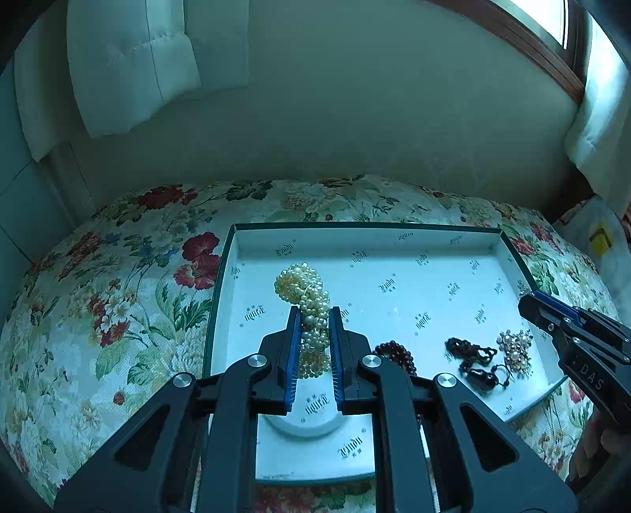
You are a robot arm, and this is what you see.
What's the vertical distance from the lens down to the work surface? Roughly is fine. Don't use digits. Eighteen centimetres
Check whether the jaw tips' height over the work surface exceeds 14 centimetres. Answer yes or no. No
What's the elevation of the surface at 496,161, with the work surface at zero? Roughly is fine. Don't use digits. Five centimetres
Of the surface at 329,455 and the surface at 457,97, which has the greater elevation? The surface at 457,97
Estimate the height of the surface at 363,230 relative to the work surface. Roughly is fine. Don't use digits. Three centimetres
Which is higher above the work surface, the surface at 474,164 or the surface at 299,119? The surface at 299,119
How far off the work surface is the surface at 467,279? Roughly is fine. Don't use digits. Zero centimetres
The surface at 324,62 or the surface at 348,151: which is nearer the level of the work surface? The surface at 348,151
